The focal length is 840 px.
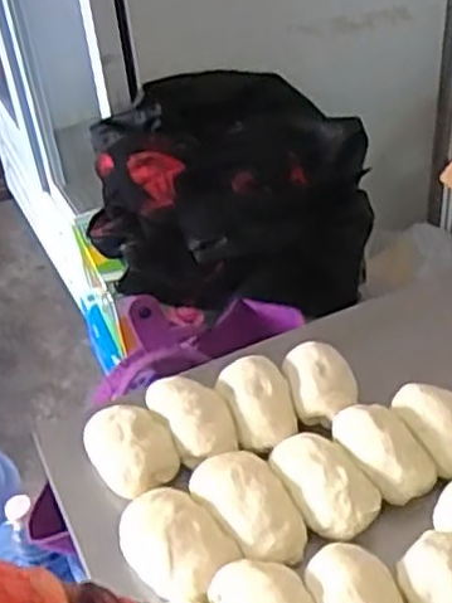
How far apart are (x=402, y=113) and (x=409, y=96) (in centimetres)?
3.6

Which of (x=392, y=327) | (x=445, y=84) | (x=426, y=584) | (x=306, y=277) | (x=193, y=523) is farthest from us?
(x=445, y=84)

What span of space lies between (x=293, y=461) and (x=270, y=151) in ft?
1.816

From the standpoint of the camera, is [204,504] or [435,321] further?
[435,321]

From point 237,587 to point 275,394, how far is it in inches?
6.91

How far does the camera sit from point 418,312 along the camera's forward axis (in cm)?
77.1

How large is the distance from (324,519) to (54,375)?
1.334 m

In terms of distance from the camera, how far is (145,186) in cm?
100.9

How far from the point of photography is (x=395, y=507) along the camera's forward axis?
623mm

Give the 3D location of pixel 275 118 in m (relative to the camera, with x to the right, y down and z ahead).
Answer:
(0.067, -0.245, 1.123)

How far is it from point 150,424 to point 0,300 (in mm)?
1586

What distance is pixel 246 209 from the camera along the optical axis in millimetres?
1027

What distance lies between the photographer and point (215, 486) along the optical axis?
60.7 centimetres

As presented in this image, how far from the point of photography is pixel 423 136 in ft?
4.684

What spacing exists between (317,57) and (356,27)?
0.073 meters

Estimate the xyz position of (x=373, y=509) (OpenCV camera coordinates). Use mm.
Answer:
(103, 145, 583)

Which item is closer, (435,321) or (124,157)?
(435,321)

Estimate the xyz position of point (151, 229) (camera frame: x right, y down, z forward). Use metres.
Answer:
(-0.092, -0.089, 1.045)

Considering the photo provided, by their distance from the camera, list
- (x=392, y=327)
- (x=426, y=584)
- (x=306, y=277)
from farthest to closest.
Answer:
(x=306, y=277) > (x=392, y=327) > (x=426, y=584)

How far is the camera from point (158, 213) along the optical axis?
103.5 cm

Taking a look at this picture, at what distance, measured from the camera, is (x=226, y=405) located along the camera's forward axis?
0.661 m

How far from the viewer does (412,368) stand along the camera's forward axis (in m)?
0.728

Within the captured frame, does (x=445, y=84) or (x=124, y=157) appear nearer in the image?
(x=124, y=157)
